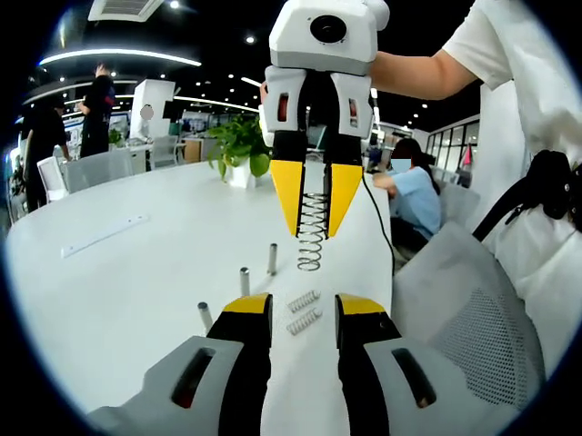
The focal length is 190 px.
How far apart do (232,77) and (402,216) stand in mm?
5566

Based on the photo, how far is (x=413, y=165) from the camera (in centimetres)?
105.1

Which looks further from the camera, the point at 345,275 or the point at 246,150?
the point at 246,150

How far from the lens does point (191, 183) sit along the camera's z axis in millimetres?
727

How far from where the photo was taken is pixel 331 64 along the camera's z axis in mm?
110

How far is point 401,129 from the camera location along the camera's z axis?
5.221 meters

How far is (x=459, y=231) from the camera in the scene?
227mm

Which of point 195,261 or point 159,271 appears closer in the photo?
point 159,271

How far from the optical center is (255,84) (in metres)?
4.724

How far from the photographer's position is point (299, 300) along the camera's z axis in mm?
262

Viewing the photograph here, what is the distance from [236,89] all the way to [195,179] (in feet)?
19.275

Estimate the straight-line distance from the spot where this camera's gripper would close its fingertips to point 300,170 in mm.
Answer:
86

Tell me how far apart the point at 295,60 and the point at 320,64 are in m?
0.019

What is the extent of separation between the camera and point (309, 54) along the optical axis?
3.95 inches

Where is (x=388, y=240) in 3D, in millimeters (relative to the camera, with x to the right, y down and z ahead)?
(249, 75, 483)

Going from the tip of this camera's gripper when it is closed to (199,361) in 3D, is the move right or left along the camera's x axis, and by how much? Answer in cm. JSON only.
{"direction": "left", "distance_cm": 3.9}

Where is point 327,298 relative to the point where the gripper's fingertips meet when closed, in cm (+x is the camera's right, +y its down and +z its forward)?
(4.3, 7.6, 16.4)

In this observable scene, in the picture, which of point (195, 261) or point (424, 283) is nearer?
point (424, 283)

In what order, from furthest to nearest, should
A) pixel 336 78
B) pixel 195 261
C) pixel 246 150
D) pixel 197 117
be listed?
pixel 197 117 > pixel 246 150 > pixel 195 261 > pixel 336 78

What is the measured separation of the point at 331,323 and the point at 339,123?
24.2 centimetres

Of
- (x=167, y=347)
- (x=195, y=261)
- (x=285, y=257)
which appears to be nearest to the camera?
(x=167, y=347)

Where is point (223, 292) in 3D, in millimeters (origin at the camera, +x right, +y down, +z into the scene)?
(-113, 119, 257)

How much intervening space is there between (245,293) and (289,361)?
4.32 inches

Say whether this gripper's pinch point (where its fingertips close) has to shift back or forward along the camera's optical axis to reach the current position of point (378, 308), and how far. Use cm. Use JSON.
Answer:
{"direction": "back", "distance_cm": 3.1}

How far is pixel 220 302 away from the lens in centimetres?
23.8

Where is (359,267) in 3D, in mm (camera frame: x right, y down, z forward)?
(125, 110, 366)

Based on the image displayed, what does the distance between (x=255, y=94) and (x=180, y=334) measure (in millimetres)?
6659
